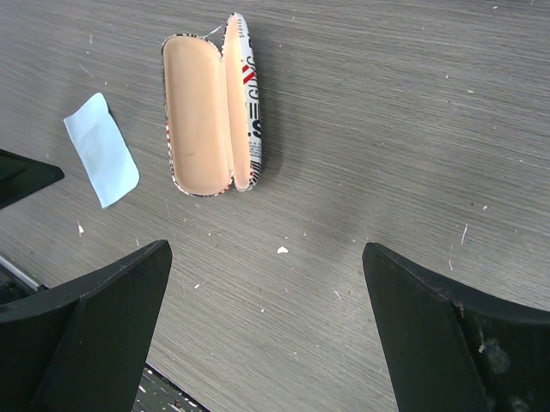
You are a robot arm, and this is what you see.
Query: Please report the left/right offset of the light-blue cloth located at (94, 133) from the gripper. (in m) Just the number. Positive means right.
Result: -0.219
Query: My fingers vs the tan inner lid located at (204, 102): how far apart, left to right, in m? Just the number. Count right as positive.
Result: -0.062
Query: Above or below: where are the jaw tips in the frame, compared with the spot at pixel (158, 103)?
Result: below
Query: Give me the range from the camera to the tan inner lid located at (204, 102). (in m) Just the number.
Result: 0.328
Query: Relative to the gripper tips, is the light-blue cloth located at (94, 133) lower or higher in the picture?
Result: higher
